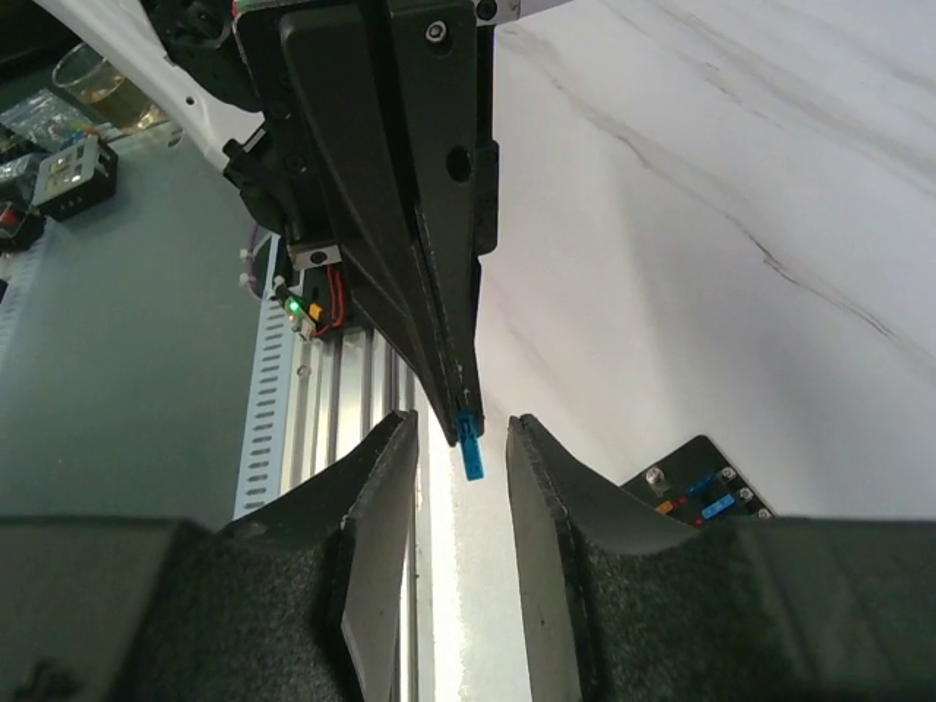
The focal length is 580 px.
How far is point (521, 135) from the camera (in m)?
0.56
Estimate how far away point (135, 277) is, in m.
0.65
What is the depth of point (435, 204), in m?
0.17
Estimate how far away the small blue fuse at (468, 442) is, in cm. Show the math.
Physical size: about 2.1 cm
Edges: (464, 411), (474, 480)
Size in pixels = sqrt((474 - 464)^2 + (480 - 411)^2) = 70 px
Depth = focal length * physical size / size in pixels = 580 * 2.1 / 70 = 17.4 cm
